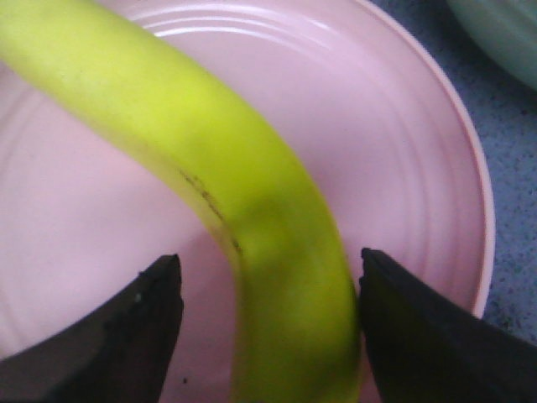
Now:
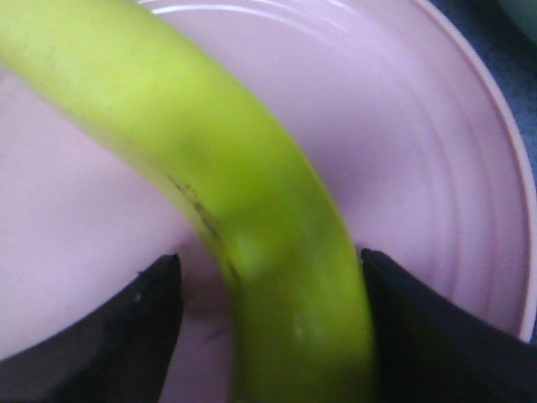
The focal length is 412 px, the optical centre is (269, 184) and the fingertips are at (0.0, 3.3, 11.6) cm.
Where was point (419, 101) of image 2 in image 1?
[396, 110]
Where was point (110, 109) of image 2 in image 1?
[129, 118]
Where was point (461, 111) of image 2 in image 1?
[431, 121]
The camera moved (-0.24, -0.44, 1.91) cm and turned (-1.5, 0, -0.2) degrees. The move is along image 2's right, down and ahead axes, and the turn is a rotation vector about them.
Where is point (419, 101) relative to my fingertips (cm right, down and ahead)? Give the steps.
Same point in image 1: (396, 110)
Lens distortion: small
With the camera's turn undone = (396, 110) rotated by (1.5, 0, 0.2) degrees = (397, 99)
Shift in x = 397 - 419 = -22 px
Pixels from centre = 397 - 269 = 128 px
Depth = (focal length * move right - pixels from centre * move ahead) / shift = (412 * (-0.24) - 128 * 1.91) / (-22) = (-98.88 - 244.48) / (-22) = -343.36 / (-22) = 15.6 cm
Right of the camera = (x - centre x) * depth / focal length = (419 - 269) * 15.6 / 412 = 5.7 cm
Down from the camera = (y - centre y) * depth / focal length = (101 - 184) * 15.6 / 412 = -3.1 cm
From the fingertips = (right, down, depth) - fingertips = (5.7, -3.1, 15.6) - (0.0, 3.3, 11.6) = (5.7, -6.4, 4.0) cm
If I closed now, would that point be between the fingertips? no
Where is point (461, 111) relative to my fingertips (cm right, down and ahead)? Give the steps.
Same point in image 1: (431, 121)
Lens distortion: small
With the camera's turn undone = (431, 121) rotated by (1.5, 0, 0.2) degrees = (432, 110)
Shift in x = 432 - 461 = -29 px
Pixels from centre = 432 - 269 = 163 px
Depth = (focal length * move right - pixels from centre * move ahead) / shift = (412 * (-0.24) - 163 * 1.91) / (-29) = (-98.88 - 311.33) / (-29) = -410.21 / (-29) = 14.1 cm
Right of the camera = (x - centre x) * depth / focal length = (461 - 269) * 14.1 / 412 = 6.6 cm
Down from the camera = (y - centre y) * depth / focal length = (111 - 184) * 14.1 / 412 = -2.5 cm
From the fingertips = (right, down, depth) - fingertips = (6.6, -2.5, 14.1) - (0.0, 3.3, 11.6) = (6.6, -5.8, 2.5) cm
If I closed now, would that point be between the fingertips? no
